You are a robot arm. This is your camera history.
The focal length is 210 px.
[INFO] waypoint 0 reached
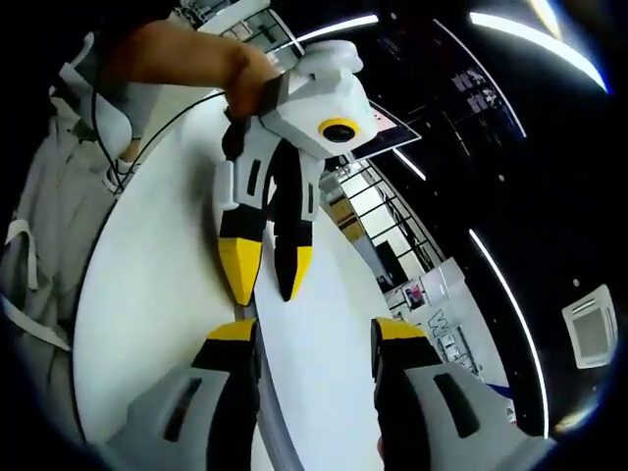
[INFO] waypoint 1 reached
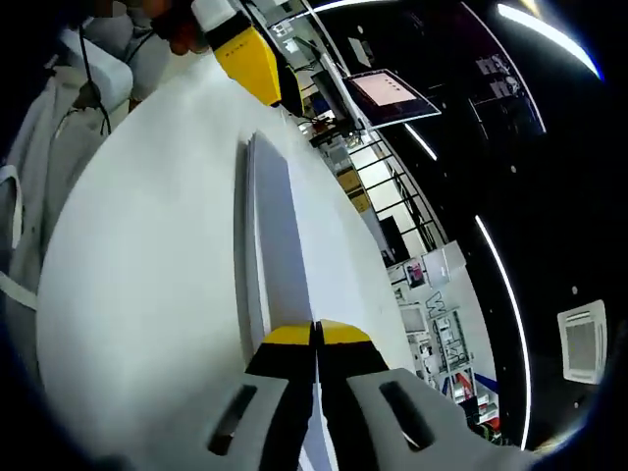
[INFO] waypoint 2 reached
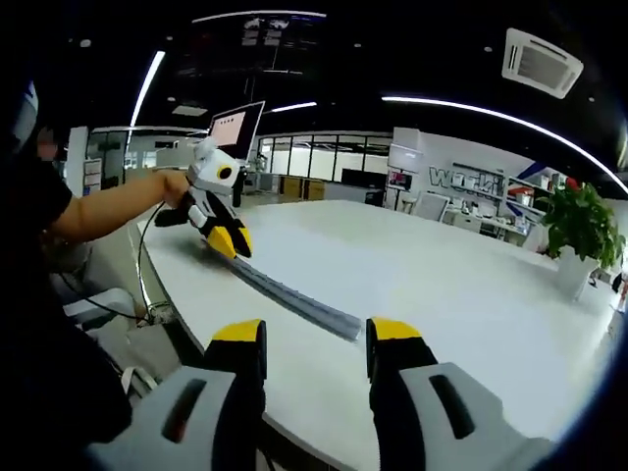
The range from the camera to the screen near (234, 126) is 2 feet.
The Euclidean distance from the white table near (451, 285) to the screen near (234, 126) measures 3 feet.
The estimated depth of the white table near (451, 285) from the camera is 1 foot.
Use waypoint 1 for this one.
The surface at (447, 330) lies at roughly 12 feet from the camera.
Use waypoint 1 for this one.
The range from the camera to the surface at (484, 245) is 11 feet.
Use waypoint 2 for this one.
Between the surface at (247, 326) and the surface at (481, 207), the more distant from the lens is the surface at (481, 207).
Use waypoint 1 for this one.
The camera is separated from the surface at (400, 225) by 18 feet.
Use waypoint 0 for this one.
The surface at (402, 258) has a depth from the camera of 18 feet.
